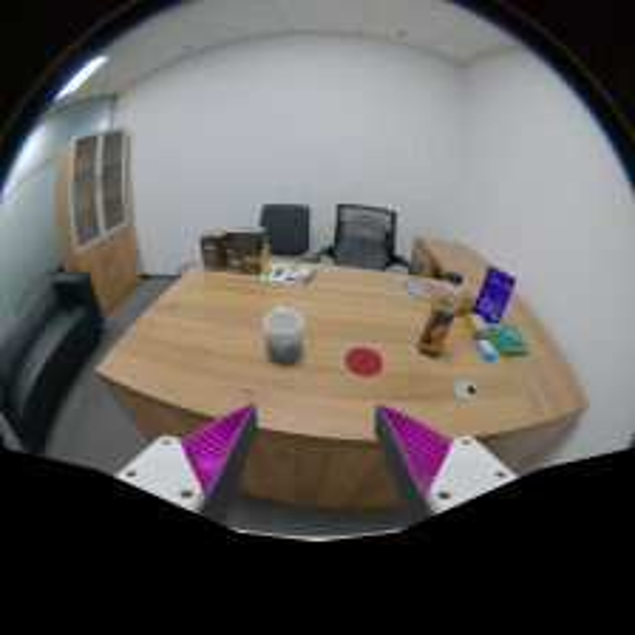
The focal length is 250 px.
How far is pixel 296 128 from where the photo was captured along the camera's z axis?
153.5cm

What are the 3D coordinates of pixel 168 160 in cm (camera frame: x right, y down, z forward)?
(-142.3, -147.6, 164.2)

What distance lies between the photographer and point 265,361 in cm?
55.7

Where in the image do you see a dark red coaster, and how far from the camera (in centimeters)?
(364, 364), 56.8 centimeters

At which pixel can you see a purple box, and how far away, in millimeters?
[494,290], 706 millimeters

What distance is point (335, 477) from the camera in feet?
1.898

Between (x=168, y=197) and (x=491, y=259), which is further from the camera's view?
(x=168, y=197)

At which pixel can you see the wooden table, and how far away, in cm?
[199, 355], 55.0 cm

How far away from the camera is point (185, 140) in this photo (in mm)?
1545

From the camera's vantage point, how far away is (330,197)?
1860 mm

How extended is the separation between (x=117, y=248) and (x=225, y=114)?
167.8cm

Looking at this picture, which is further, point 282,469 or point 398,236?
point 398,236

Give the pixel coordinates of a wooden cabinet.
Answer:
[103, 214]

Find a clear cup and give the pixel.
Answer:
(287, 333)

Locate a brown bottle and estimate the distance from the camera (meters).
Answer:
(435, 324), 0.550 meters

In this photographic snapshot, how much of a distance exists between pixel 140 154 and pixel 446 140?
289.7cm

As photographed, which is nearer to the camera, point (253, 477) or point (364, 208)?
point (253, 477)

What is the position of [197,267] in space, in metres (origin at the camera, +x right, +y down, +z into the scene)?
(-0.519, -0.205, 0.950)

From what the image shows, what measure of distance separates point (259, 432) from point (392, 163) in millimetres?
2012

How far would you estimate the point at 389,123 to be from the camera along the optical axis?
1.439 meters

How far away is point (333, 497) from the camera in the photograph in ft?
2.280

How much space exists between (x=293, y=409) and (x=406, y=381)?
26.4cm

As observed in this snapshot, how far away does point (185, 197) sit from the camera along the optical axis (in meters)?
1.877
